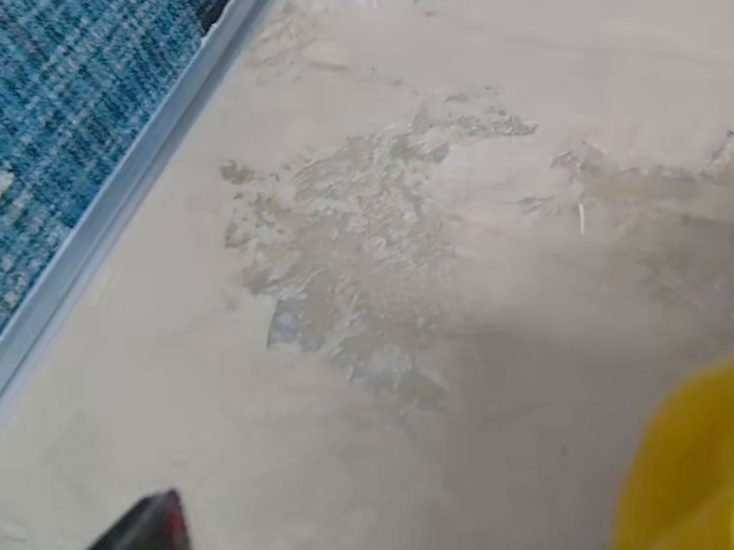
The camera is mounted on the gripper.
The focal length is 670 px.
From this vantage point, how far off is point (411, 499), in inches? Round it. 8 in.
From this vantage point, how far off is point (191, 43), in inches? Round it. 17 in.
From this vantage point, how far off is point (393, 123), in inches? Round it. 11 in.
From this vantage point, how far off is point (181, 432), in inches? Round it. 10 in.
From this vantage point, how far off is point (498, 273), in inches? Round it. 9 in.
